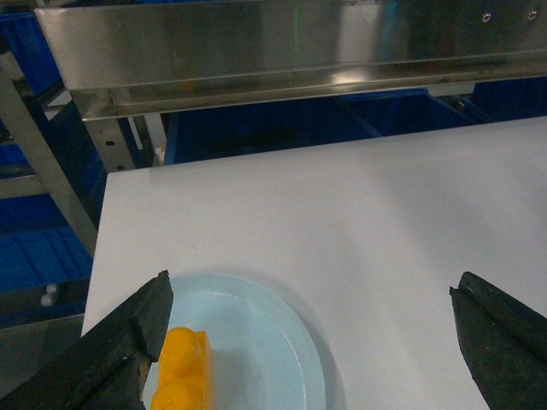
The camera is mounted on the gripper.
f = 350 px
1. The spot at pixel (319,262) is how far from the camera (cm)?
32.9 cm.
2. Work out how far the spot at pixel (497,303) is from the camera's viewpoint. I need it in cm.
8.1 cm.
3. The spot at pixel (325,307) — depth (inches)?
11.6 in.
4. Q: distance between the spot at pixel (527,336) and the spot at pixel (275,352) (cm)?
20.9 cm.
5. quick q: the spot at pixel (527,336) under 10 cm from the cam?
Yes.
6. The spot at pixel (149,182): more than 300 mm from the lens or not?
Yes.
